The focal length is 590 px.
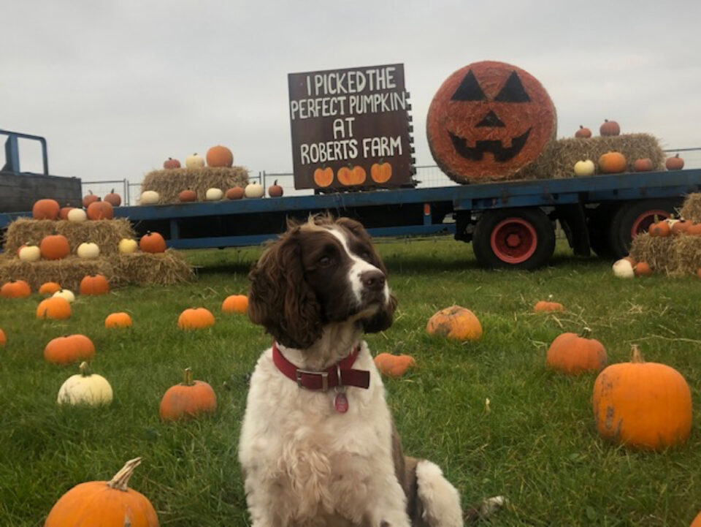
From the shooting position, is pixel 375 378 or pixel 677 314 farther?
pixel 677 314

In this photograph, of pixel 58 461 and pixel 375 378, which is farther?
pixel 58 461

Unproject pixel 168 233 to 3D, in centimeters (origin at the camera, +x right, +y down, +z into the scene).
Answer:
(-347, -57, 1131)

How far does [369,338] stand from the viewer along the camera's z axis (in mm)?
5148

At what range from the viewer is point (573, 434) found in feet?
10.00

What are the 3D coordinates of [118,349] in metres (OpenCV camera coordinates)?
(-1.97, 0.73, 5.04)

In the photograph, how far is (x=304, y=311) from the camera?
2.22m

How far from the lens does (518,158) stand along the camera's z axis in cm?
991

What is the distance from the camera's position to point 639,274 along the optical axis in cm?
843

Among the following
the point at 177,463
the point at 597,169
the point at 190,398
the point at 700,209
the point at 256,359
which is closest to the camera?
the point at 177,463

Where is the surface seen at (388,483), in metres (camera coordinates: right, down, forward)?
(0.14, 0.78, 2.12)

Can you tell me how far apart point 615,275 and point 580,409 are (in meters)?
5.56

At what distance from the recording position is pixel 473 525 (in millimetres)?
2385

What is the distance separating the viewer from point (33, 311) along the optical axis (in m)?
7.11

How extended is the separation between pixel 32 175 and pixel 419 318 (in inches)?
410

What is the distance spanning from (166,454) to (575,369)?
2.53 m

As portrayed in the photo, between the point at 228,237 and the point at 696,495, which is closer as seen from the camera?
the point at 696,495

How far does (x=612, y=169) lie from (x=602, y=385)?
8.35 meters

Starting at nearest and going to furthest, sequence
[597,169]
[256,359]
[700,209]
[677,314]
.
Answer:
[256,359], [677,314], [700,209], [597,169]

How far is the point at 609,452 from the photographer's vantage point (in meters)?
2.81

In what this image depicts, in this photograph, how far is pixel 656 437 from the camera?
2.89 m

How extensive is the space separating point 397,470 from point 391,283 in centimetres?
629

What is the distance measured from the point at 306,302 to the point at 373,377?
0.41 m
